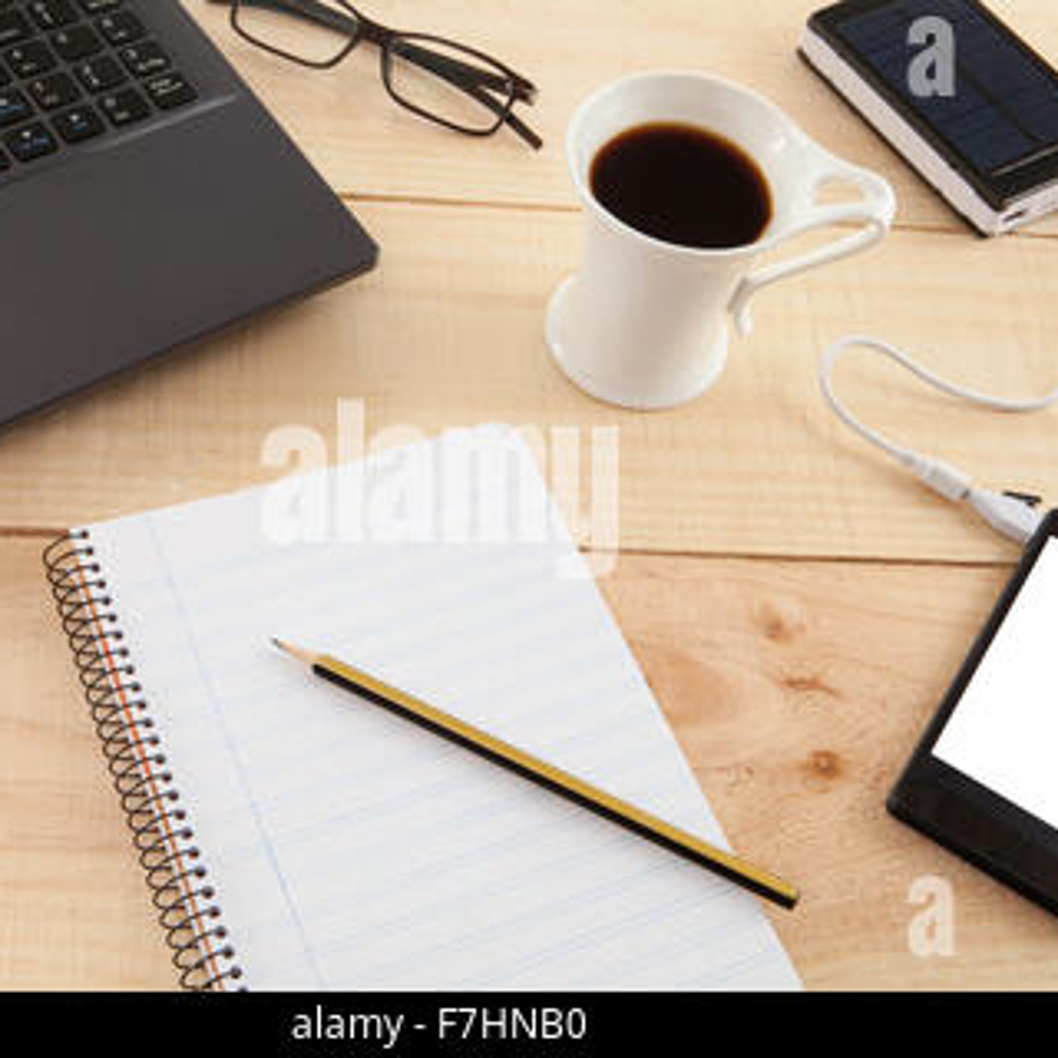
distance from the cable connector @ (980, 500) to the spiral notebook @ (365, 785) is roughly 7.8 inches
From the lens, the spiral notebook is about 22.3 inches away.
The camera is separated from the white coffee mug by 23.4 inches.
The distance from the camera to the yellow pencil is 22.3 inches.
